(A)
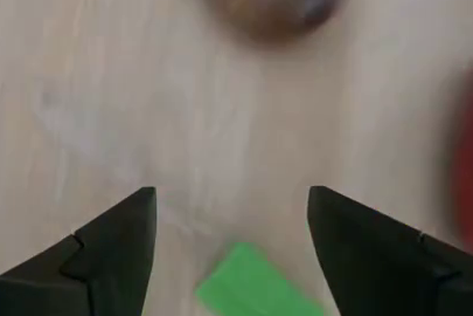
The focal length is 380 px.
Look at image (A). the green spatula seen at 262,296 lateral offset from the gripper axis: Right: 2.0cm
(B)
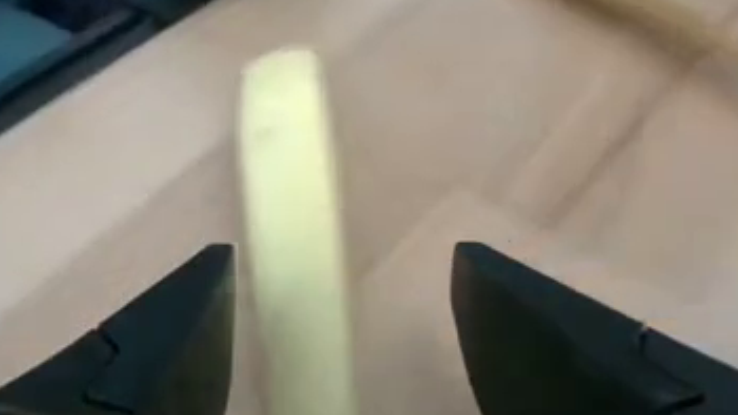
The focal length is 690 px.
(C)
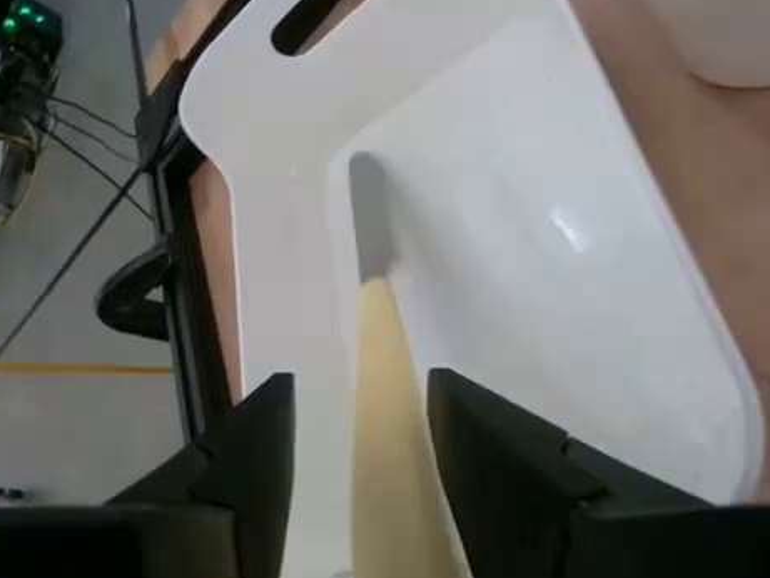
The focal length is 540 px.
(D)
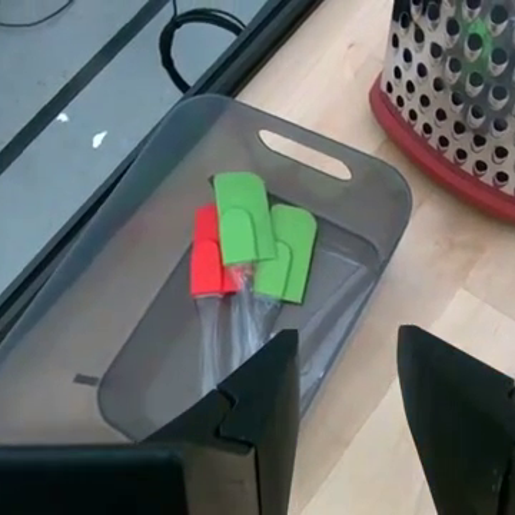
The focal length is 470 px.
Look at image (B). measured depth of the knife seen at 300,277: 12.3cm
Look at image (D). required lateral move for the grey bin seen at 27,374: Left
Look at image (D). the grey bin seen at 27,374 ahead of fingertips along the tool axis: 15.0cm
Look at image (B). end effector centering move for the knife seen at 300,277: Left: 0.6cm, down: 0.8cm
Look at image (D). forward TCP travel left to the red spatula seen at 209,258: 16.4cm
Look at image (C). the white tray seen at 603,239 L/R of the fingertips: Right
